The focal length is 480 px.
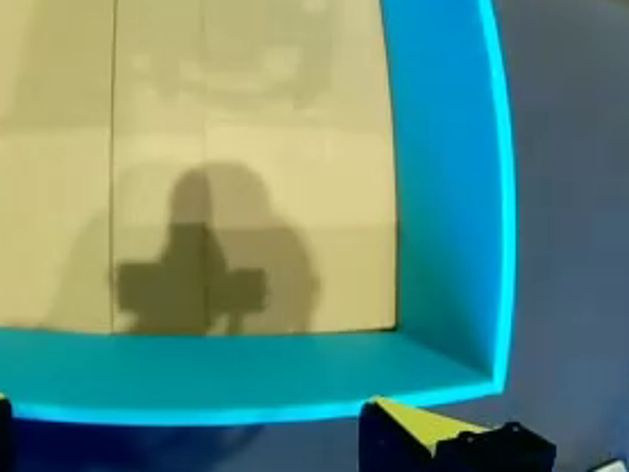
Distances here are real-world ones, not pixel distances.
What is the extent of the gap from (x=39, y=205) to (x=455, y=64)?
294mm

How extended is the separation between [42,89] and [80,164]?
0.07 m

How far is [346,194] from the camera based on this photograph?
35.8 cm

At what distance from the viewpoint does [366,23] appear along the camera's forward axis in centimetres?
35.9

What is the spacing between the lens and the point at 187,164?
1.071ft

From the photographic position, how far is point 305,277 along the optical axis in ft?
1.15

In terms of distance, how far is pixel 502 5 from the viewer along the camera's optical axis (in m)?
0.40

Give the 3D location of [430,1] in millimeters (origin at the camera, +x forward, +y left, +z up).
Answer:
(287, -85, 151)

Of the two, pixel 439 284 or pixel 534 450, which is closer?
pixel 534 450

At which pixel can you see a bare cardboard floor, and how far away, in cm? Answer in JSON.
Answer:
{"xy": [160, 144], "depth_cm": 32.1}

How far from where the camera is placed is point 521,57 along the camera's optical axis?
16.05 inches

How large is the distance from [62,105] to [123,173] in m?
0.07

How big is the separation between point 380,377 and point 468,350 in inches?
2.25

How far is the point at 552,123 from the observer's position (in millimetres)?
418

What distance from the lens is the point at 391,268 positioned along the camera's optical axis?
36.9cm

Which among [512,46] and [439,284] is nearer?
[439,284]

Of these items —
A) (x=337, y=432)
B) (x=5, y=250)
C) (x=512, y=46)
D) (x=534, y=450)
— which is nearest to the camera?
(x=534, y=450)

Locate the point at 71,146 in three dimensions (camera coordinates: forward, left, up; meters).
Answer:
(0.304, 0.169, 0.064)
